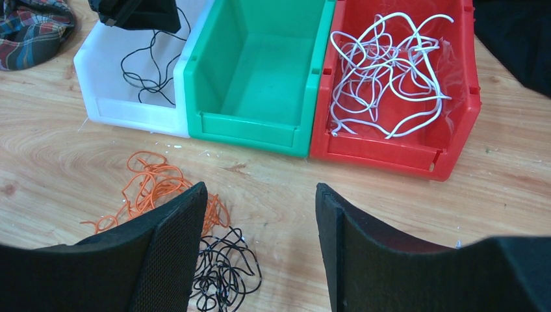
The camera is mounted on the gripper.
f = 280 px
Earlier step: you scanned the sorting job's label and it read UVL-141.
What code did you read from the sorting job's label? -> UVL-141
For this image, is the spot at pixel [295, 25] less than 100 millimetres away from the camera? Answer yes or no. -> no
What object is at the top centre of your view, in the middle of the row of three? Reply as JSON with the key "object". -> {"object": "green bin"}
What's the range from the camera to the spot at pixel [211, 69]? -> approximately 281 millimetres
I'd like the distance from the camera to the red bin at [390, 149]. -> approximately 238 millimetres
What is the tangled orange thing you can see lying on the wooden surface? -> It is a loose bundle of thin orange cord or string.
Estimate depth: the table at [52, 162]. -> approximately 321 millimetres
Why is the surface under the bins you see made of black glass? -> It isn't; it looks like light wood.
